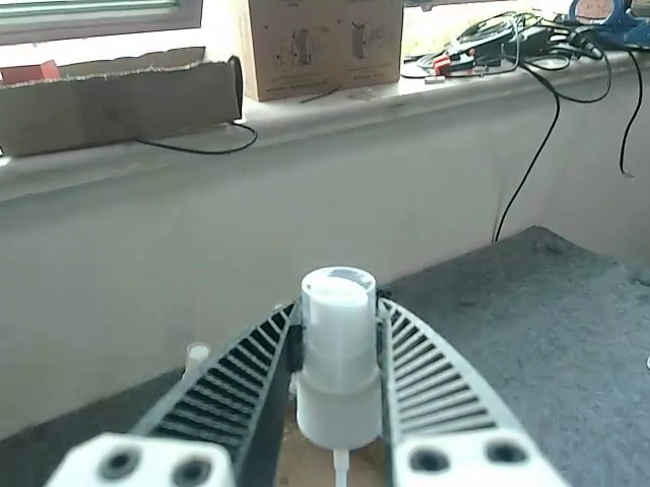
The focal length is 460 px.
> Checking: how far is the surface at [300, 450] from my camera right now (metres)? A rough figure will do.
0.41 m
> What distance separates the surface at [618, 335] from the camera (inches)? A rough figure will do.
21 in
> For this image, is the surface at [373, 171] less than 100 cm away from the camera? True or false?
True
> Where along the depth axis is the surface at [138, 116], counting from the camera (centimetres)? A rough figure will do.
36 cm
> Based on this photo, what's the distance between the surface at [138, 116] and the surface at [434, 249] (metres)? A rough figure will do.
0.45 m
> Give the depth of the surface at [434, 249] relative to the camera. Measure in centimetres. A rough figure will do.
67 cm
